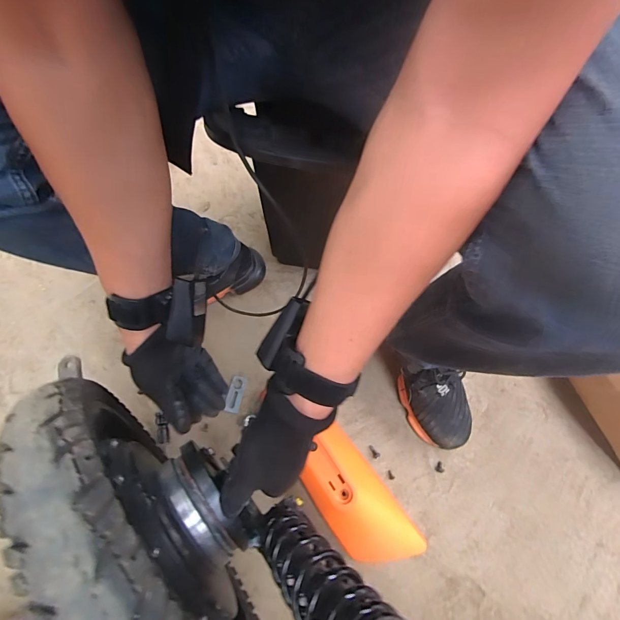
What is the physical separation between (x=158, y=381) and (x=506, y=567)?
56.7 centimetres

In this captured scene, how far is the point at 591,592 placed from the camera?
51.1 cm

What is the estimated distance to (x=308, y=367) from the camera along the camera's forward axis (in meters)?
0.258

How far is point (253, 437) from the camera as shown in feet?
0.896

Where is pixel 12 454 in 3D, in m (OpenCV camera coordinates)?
(-0.200, 0.097, 0.236)

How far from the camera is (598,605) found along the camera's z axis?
50.6cm

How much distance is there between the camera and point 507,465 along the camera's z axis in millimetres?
576

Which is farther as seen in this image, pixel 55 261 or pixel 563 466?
pixel 563 466

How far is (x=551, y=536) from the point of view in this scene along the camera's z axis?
539 mm

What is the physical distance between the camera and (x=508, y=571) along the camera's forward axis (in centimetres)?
52.0

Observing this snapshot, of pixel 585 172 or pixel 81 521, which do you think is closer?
pixel 585 172

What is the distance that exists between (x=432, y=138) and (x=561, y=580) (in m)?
0.665

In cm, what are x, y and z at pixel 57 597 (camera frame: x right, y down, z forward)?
(-13.6, 15.4, 18.8)

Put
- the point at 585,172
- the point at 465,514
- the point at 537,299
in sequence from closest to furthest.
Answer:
1. the point at 585,172
2. the point at 537,299
3. the point at 465,514

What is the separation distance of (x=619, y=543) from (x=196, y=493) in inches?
25.11

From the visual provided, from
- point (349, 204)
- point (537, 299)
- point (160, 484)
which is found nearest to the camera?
point (537, 299)

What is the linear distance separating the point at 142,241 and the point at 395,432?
488mm

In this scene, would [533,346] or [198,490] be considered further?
[198,490]

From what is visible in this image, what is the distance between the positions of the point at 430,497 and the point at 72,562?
51.2 cm

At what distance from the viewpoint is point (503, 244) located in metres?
0.204

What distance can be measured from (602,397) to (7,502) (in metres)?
0.686

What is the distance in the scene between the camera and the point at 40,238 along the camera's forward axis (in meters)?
0.338

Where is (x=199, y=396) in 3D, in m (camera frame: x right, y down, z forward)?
(-0.145, 0.114, 0.461)
